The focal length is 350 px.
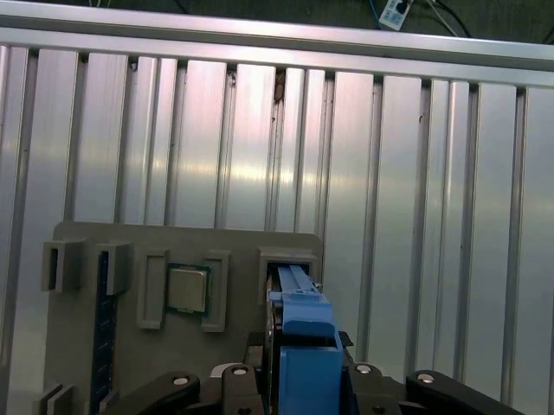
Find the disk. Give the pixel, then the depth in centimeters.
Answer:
[304, 319], 11.9 centimeters

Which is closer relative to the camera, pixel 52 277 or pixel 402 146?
pixel 52 277

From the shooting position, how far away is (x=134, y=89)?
0.913 feet

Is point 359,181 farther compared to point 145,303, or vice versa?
point 359,181

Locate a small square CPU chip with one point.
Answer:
(186, 288)

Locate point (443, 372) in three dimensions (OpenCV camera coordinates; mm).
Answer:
(135, 129, 273)

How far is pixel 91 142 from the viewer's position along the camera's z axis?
27.3 cm

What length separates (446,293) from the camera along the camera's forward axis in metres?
0.28

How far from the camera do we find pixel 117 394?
25.0 cm

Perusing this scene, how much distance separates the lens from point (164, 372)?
259mm

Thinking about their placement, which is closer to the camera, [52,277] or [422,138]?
[52,277]

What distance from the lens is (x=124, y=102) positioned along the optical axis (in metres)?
0.28

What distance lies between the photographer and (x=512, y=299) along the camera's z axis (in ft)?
0.91

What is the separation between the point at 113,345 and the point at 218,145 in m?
0.17

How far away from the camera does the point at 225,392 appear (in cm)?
9.8

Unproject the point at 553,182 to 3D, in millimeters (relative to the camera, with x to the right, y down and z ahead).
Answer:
(230, -24, 280)

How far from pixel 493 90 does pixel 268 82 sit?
18.6 cm

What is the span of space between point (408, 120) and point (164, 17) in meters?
0.21
